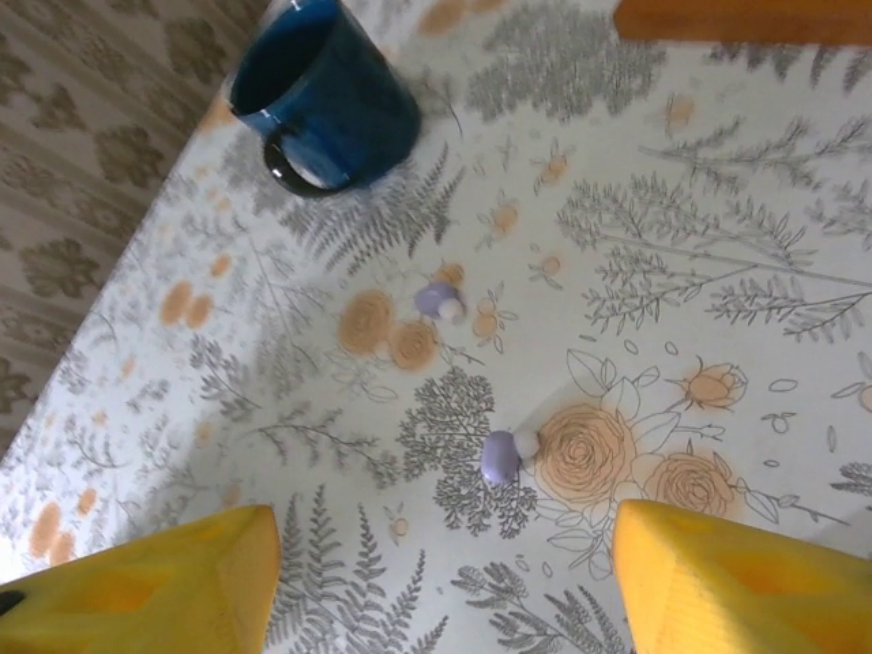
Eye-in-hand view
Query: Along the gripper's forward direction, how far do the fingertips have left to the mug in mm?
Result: 239
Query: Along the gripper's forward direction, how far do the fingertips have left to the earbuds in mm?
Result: 105
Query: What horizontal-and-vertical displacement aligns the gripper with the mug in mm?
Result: 62 to the left / 64 up
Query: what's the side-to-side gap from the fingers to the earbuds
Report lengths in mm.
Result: 24 to the right
